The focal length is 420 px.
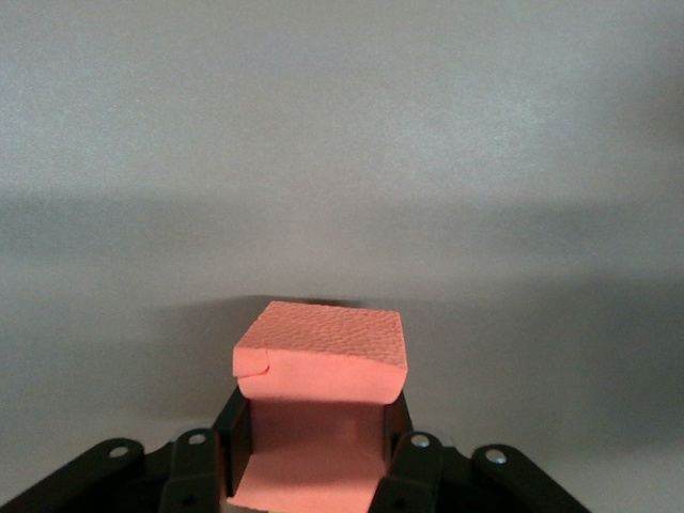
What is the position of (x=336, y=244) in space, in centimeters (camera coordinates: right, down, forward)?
(-0.5, -0.9, 21.4)

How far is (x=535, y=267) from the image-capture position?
23.0cm

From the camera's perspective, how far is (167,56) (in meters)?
0.189

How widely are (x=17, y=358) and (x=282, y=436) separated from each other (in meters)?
0.158

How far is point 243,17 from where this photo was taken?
18.9 centimetres

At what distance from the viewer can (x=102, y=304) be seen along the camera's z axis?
0.207m

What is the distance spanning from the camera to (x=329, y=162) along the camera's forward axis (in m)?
0.206

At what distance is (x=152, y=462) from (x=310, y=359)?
5.2cm

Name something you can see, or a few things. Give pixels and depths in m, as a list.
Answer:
- orange-pink block [320, 368]: 0.135 m

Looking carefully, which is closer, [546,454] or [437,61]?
[437,61]

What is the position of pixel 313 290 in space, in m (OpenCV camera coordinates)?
(-0.017, 0.015, 0.218)

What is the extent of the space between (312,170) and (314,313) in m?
0.073

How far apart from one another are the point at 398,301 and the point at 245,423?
0.110 meters

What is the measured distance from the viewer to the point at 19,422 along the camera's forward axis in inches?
8.41

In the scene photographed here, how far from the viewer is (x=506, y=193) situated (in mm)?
219

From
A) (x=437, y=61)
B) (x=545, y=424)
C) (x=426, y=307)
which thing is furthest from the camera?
(x=545, y=424)

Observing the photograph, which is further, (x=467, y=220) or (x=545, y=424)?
(x=545, y=424)

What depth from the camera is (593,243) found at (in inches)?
9.09
